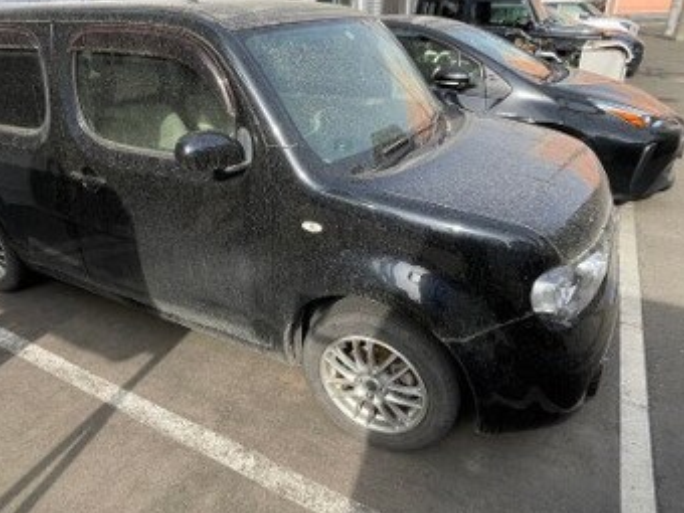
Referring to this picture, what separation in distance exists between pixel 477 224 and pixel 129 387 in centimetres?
206

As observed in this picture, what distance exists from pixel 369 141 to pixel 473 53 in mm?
2797

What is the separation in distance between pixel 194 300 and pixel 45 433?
3.20ft

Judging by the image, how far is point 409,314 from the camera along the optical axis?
2.18 m

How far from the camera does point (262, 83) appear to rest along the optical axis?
221 cm

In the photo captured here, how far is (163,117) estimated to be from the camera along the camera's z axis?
2.46 metres

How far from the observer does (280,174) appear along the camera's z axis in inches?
86.4

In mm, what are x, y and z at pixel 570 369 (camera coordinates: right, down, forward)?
(881, 434, 2164)

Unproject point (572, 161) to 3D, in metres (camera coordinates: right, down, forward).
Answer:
(1.13, -0.48, 2.71)

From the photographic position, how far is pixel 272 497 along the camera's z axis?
2.26 meters

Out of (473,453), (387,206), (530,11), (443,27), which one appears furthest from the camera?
(530,11)

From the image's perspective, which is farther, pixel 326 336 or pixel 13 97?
pixel 13 97

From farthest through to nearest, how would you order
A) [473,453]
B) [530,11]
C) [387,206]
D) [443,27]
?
[530,11] > [443,27] > [473,453] > [387,206]

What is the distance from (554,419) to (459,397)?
1.25 feet

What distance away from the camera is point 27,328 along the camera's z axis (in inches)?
132

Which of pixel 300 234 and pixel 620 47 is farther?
pixel 620 47

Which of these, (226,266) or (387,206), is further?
(226,266)

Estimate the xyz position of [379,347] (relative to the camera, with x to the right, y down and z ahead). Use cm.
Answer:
(15, 39, 237)

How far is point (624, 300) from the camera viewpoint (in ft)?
12.0

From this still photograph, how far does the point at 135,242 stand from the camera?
271cm

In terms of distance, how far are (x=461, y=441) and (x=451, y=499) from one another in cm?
33

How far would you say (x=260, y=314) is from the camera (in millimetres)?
2524

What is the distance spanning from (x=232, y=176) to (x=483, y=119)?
1.65 meters
